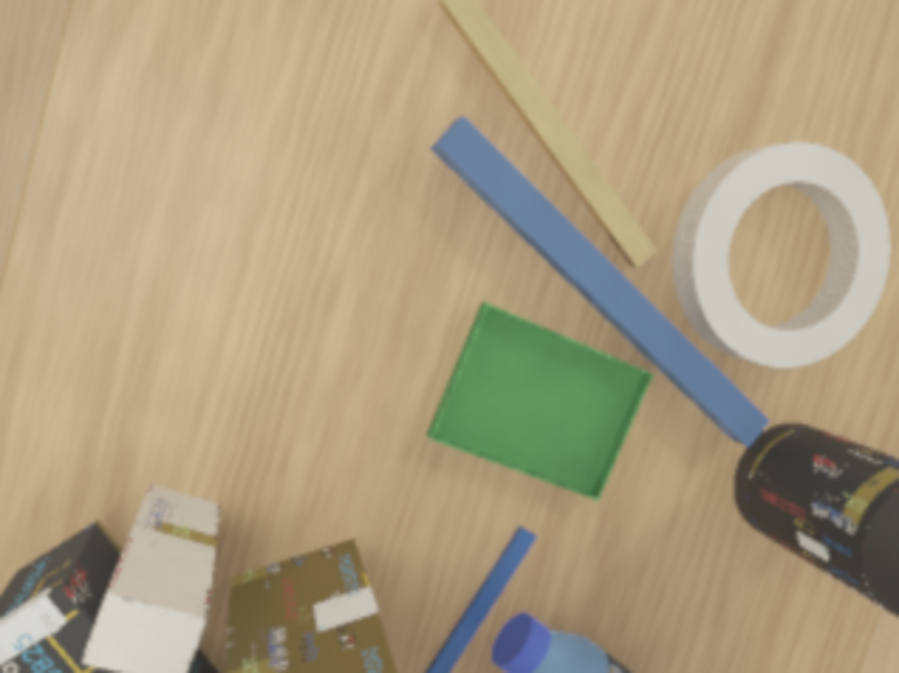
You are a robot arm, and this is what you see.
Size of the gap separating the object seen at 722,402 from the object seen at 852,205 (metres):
0.01
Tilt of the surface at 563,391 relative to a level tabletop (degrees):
0
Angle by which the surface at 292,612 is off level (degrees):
90
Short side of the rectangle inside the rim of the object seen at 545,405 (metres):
0.07
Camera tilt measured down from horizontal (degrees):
76
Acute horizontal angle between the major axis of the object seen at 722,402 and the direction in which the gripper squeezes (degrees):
41
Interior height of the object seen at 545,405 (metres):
0.01
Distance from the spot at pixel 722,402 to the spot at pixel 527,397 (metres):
0.10
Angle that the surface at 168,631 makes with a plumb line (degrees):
90
